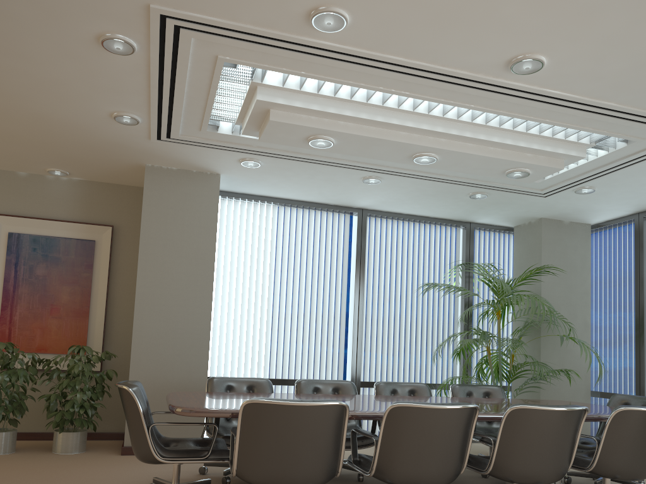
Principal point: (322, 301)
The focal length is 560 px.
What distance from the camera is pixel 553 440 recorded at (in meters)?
3.65

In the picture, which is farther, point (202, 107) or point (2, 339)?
point (2, 339)

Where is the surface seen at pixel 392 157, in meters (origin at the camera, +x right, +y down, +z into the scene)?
(0.61, -1.26, 4.86)

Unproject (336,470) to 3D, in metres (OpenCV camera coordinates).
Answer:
(0.08, 1.04, 3.41)

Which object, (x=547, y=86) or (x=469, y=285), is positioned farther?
(x=469, y=285)

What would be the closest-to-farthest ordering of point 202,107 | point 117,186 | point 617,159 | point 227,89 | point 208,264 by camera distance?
point 227,89 < point 202,107 < point 617,159 < point 208,264 < point 117,186

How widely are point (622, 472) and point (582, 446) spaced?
1.11m

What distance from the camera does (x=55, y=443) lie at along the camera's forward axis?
560cm

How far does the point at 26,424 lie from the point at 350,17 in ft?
18.1

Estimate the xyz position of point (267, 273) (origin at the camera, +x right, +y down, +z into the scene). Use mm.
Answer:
(-704, -352, 7011)

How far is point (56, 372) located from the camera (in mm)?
5630

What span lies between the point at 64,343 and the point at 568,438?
5.34m

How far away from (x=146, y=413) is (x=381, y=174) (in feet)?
11.5

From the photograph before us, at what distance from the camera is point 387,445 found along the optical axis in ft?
11.2

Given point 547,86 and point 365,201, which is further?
point 365,201

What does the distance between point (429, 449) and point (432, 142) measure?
2.52 metres

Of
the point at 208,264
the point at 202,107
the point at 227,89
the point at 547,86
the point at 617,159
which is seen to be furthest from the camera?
the point at 208,264

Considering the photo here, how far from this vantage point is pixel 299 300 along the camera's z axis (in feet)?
23.2

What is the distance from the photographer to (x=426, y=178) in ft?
19.4

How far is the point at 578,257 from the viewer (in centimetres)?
749

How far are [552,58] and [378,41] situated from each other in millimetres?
1112

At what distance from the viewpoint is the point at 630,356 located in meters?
7.07

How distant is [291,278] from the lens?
23.3ft
